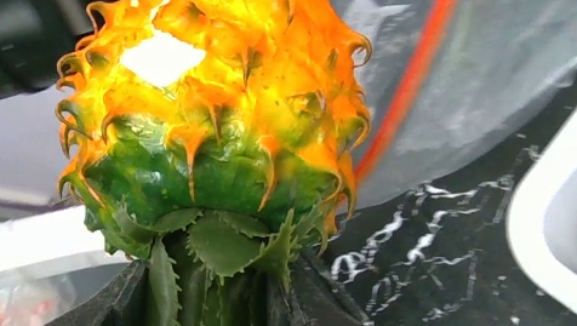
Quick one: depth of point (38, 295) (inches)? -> 29.0 inches
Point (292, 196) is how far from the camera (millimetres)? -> 132 millimetres
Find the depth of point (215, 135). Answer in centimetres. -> 12.4 centimetres
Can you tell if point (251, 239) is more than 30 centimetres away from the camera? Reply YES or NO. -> NO
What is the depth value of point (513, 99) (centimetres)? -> 46.8 centimetres
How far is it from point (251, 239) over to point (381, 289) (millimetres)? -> 387 millimetres
